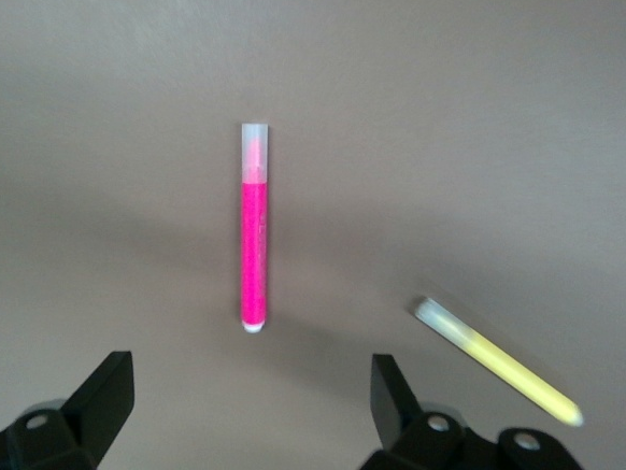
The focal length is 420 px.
The straight-line distance between the gripper tips and the yellow pen at (497,362) is 19 centimeters.
Expressed in the hand's own frame, the displacement to the magenta pen at (253,227) is 1 centimeter left, 4 centimeters up and 10 centimeters forward.
